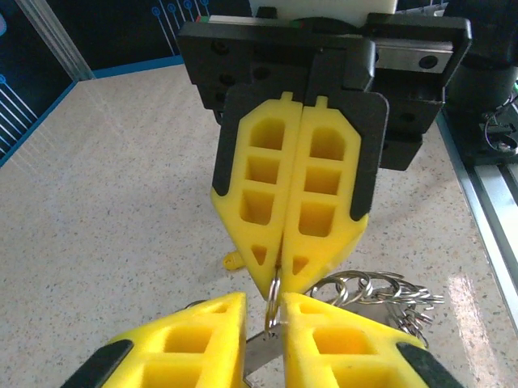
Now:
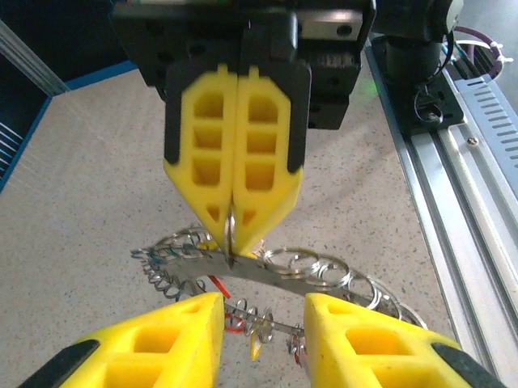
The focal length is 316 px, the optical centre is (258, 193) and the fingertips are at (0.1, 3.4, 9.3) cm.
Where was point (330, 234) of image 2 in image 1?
[376, 262]
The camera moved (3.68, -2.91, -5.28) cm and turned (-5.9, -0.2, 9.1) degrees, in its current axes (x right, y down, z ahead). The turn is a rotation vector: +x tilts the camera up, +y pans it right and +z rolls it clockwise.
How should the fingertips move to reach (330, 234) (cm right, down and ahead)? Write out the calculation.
Match in image 1: (376, 262)
Lens distortion: small
Without the rotation = (376, 262) rotated by (5.9, 0.2, -9.1) degrees = (382, 210)
Parallax in x = 382 − 330 = 52 px
Pixels from centre = 382 − 258 = 124 px
Depth = (focal length × move right − pixels from centre × move ahead) / parallax = (316 × 3.68 − 124 × (-5.28)) / 52 = (1162.88 − (-654.72)) / 52 = 1817.6 / 52 = 35.0 cm
Right of the camera = (x − centre x) × depth / focal length = (330 − 258) × 35.0 / 316 = 8.0 cm
Down from the camera = (y − centre y) × depth / focal length = (234 − 193) × 35.0 / 316 = 4.5 cm
Offset = (right, down, depth) − fingertips = (8.0, 4.5, 35.0) − (0.1, 3.4, 9.3) = (7.9, 1.1, 25.7) cm
Between the fingers? no
